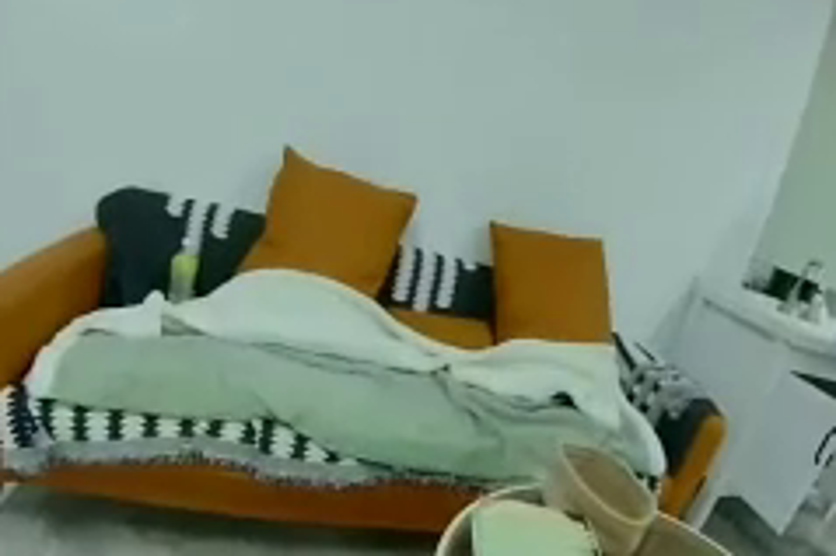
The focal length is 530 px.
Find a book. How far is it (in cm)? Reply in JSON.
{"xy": [519, 547], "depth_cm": 64.2}
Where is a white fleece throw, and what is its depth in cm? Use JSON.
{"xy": [295, 312], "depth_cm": 120.9}
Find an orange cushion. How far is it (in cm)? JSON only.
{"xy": [334, 225], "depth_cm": 129.2}
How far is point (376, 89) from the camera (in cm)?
139.2
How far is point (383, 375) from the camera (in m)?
1.231
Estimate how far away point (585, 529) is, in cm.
71.8
